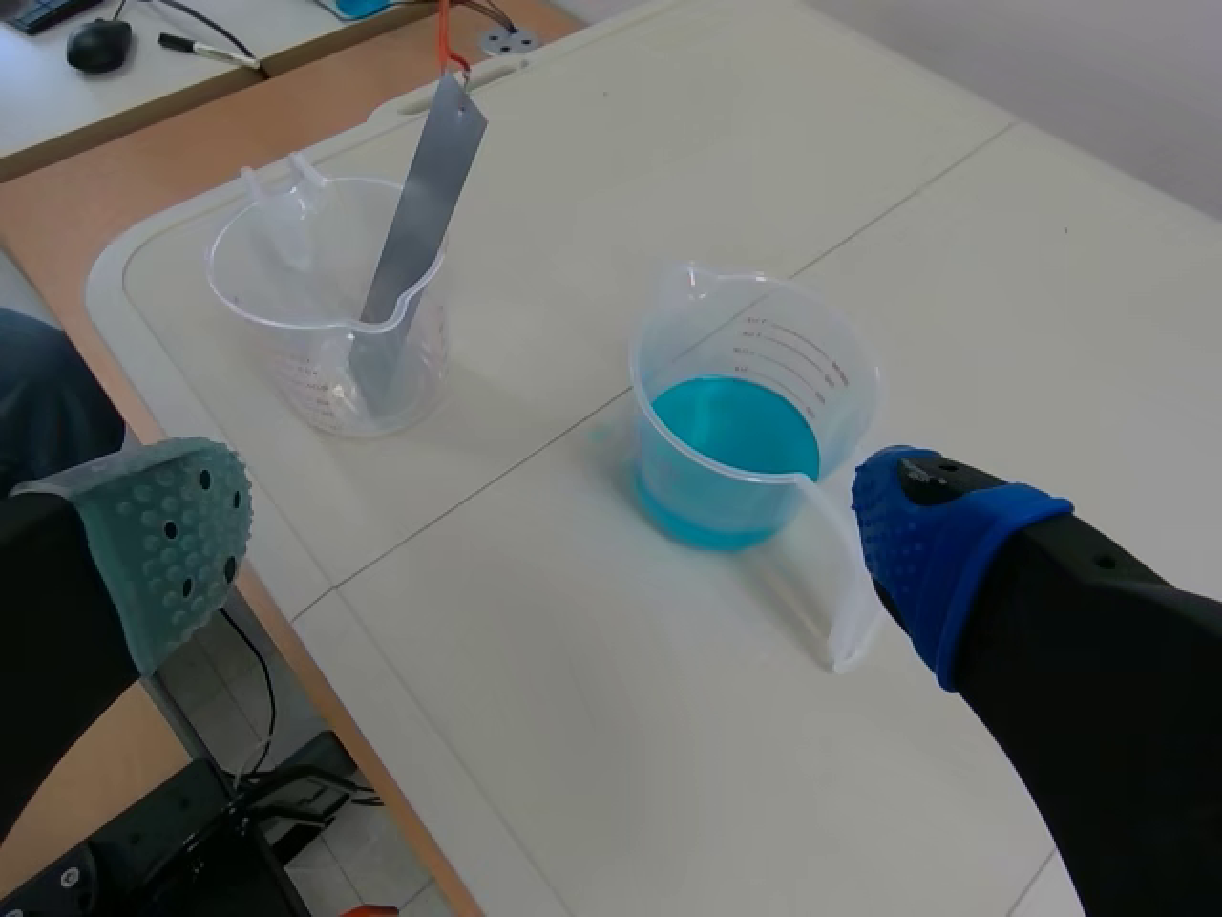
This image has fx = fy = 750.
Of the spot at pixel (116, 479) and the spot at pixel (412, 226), the spot at pixel (412, 226) is lower.
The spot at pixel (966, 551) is 9 in above the tabletop.
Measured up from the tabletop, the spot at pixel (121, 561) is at 8 in.
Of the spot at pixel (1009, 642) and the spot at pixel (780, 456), the spot at pixel (1009, 642) is higher.
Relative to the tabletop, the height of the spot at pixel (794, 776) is 0 in.
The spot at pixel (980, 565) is 9 in above the tabletop.
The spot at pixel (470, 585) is 0 in above the tabletop.
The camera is 12 in above the tabletop.
